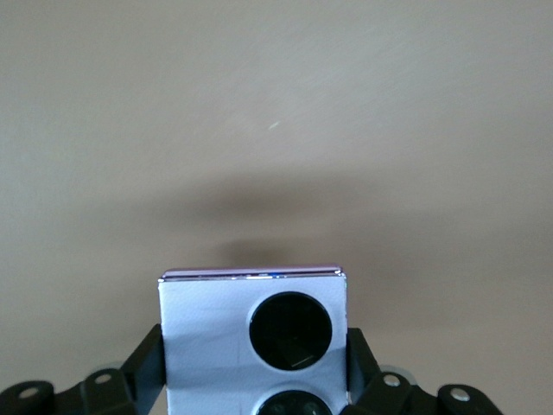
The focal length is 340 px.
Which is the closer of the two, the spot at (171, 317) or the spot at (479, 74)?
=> spot at (171, 317)
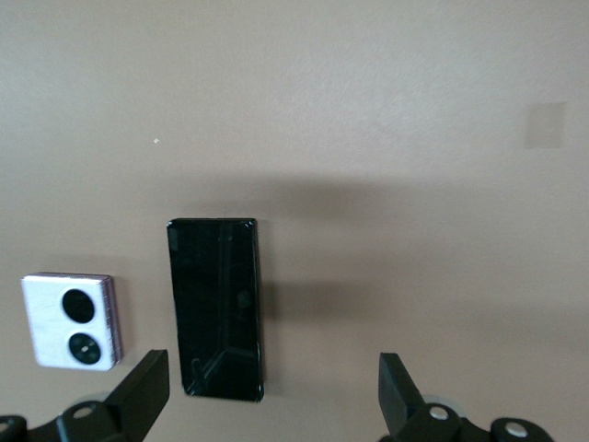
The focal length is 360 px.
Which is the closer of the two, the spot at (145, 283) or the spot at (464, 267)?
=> spot at (464, 267)
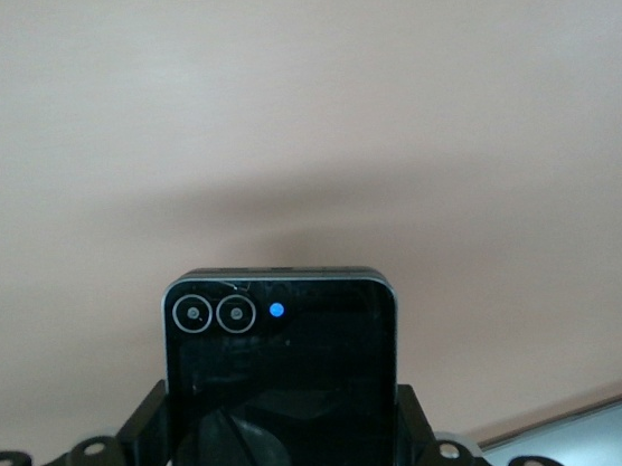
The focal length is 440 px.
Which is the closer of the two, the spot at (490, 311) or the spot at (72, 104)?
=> spot at (72, 104)
